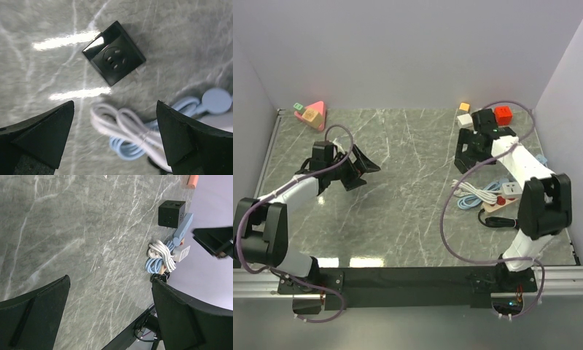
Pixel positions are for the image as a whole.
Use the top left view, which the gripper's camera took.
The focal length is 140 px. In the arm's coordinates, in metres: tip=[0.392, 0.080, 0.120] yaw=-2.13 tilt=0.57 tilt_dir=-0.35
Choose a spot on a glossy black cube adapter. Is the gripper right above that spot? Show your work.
Glossy black cube adapter: pixel (113, 53)
Going straight down, the gripper lands at: (125, 79)
Offset right in the picture: about -0.007 m
Offset up in the picture: about 0.049 m
Picture right, in the arm's axes = (cos(yaw), sin(yaw)) = (cos(-2.13), sin(-2.13)) = (-0.531, -0.848)
Picture up, in the arm's axes = (-sin(yaw), cos(yaw)) = (0.848, -0.531)
Move = offset right * picture right + offset up * picture up = -0.007 * (-0.531, -0.848) + 0.049 * (0.848, -0.531) = (0.045, -0.020) m
Target = tip + move = (0.392, 0.080) + (0.045, -0.020) = (0.437, 0.060) m
Distance to move = sqrt(0.045^2 + (-0.020)^2) = 0.049 m
Lined up (within 0.02 m)? 0.049 >= 0.02, so no
